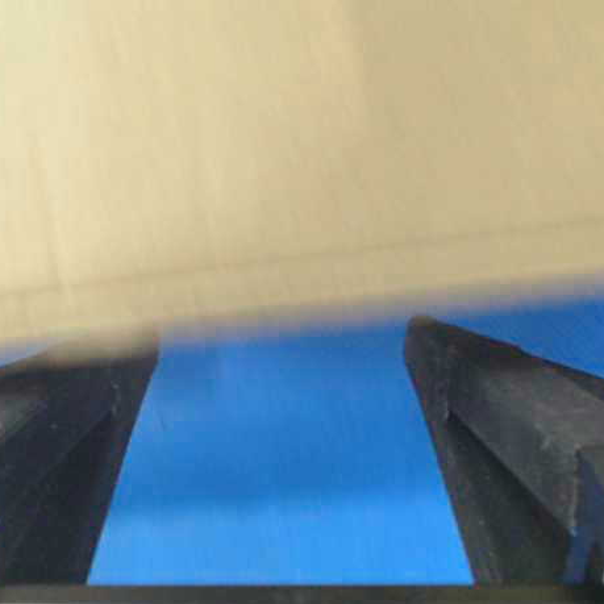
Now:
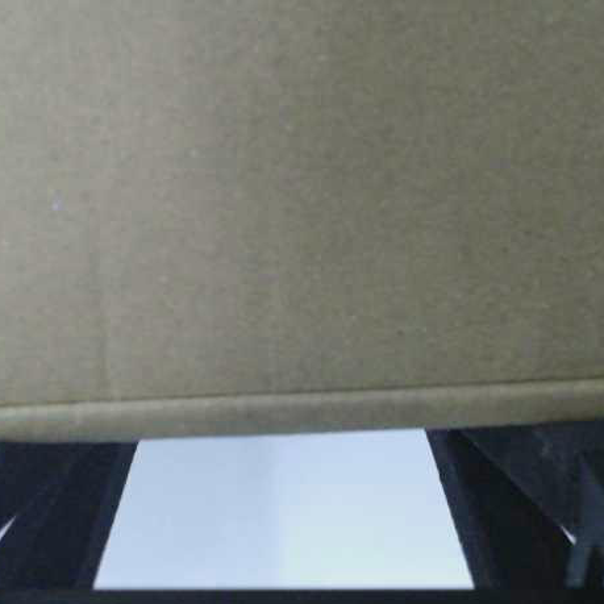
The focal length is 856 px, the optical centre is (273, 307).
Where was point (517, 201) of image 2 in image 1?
out of view
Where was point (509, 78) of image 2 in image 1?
out of view
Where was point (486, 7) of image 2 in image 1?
out of view
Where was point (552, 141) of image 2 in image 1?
out of view
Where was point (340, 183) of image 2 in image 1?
out of view
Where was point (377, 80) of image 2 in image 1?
out of view
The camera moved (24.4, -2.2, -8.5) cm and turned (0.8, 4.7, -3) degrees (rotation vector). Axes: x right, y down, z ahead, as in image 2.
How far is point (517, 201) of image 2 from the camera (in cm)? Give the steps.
In image 1: out of view, so can't triangulate
Estimated depth ~ 8.6 cm
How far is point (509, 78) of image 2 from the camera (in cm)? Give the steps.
In image 1: out of view, so can't triangulate
Estimated depth ~ 8.0 cm
